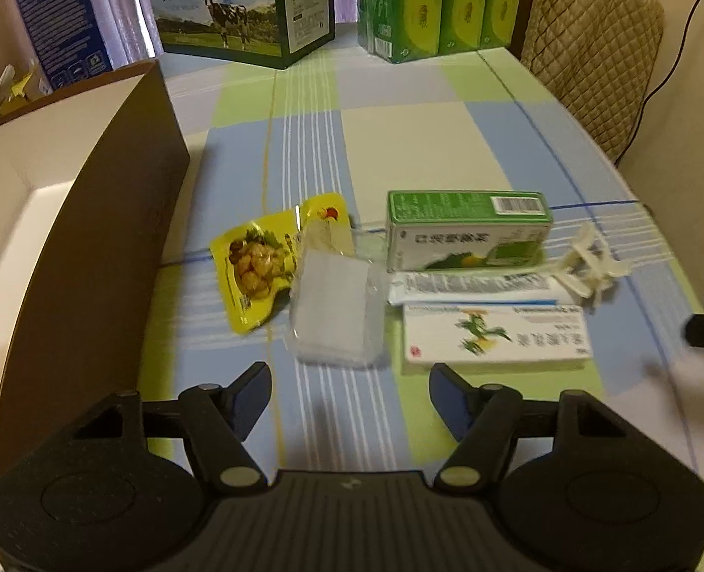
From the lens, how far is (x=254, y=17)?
1.214 ft

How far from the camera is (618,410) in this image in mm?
209

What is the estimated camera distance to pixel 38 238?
28.9 centimetres

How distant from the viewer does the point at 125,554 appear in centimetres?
3.6

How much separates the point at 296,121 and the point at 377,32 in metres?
0.190

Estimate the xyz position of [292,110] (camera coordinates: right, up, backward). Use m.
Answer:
(-0.065, 0.191, -0.377)

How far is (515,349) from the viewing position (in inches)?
8.26

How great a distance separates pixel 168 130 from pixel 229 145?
0.077 m

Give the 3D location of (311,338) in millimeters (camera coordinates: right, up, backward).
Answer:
(-25, -33, -237)

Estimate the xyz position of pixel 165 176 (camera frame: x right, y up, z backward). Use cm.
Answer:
(-15.8, 9.2, -28.2)

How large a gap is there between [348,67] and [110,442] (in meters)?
0.484

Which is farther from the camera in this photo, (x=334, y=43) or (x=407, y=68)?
(x=334, y=43)

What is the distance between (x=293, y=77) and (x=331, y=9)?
143 millimetres

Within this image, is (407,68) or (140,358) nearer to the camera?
(140,358)

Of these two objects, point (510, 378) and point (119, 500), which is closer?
point (119, 500)

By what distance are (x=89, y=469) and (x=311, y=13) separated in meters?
0.532

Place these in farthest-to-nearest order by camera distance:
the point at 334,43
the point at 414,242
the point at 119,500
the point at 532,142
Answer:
the point at 334,43
the point at 532,142
the point at 414,242
the point at 119,500

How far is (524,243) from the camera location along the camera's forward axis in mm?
244

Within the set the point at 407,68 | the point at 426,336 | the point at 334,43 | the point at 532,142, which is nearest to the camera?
the point at 426,336

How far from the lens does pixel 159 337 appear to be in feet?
0.800

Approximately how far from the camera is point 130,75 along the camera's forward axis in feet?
0.801

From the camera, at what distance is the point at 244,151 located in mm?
342

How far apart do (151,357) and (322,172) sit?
0.209 m
